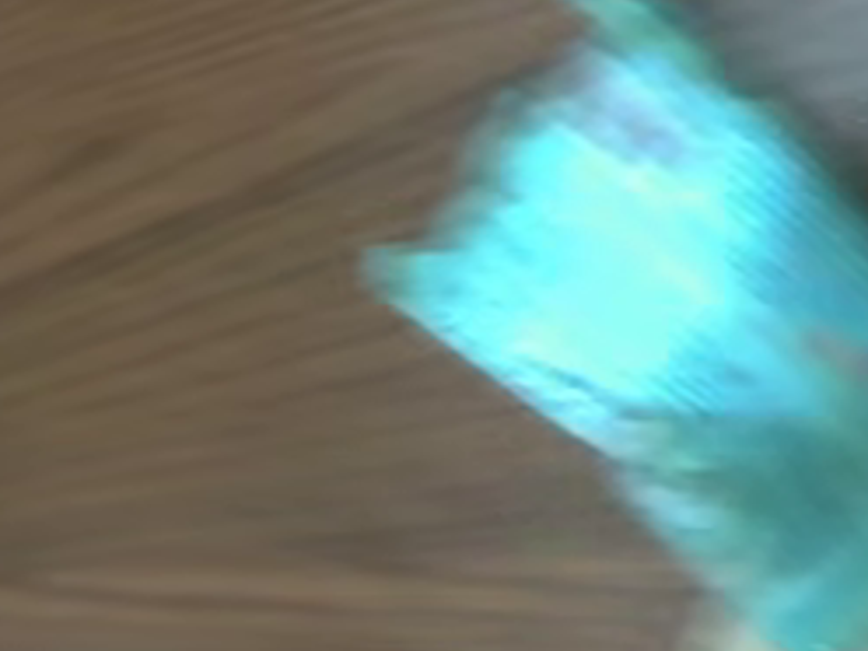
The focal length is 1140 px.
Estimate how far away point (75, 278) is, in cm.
30.0
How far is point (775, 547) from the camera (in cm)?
21.1
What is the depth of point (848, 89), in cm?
21.0
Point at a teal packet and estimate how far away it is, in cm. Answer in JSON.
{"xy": [652, 271], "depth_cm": 21.6}
